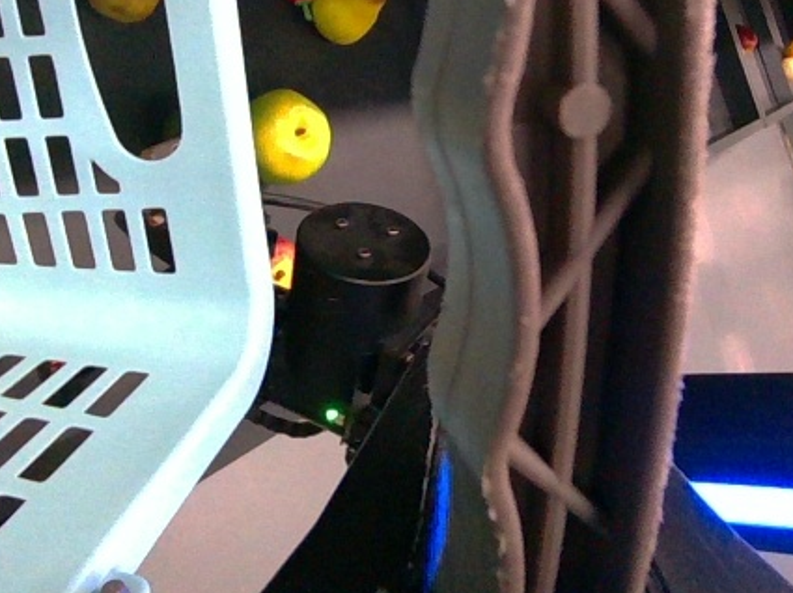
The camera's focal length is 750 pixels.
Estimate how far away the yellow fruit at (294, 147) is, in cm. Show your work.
Physical size ≈ 7.8 cm
Opposite edges: (287, 90), (299, 182)
Size in pixels = √((299 − 287)² + (182 − 90)²) = 93 px
Depth = focal length × physical size / size in pixels = 750 × 7.8 / 93 = 62.9 cm
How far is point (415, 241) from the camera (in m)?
0.323
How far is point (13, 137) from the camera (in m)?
0.266
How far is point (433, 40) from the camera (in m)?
0.068
